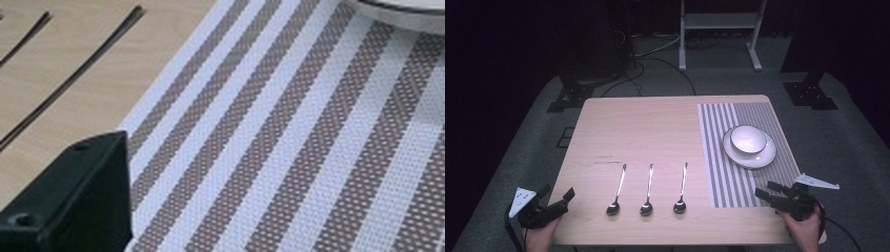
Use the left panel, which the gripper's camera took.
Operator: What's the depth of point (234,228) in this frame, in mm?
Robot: roughly 168 millimetres
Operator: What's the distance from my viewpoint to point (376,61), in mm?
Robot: roughly 188 millimetres
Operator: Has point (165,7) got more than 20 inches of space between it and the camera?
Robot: no
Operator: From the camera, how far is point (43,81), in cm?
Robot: roughly 32.0 centimetres
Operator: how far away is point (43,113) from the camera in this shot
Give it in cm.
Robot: roughly 29.2 centimetres
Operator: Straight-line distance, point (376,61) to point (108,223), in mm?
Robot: roughly 136 millimetres
